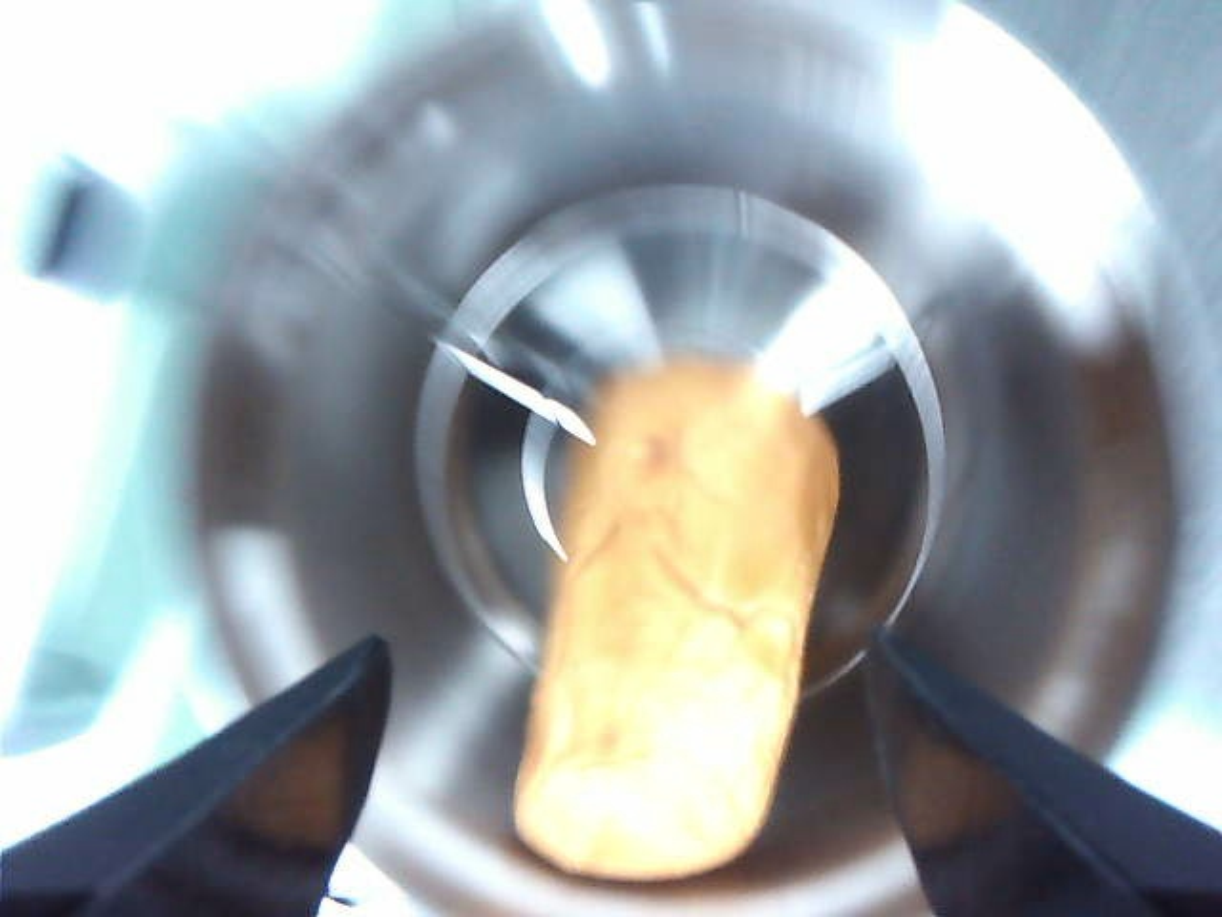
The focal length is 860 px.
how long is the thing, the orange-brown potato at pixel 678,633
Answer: Approximately 92 millimetres.
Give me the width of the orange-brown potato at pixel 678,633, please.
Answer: Approximately 46 millimetres.
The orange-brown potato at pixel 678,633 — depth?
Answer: Approximately 142 millimetres.
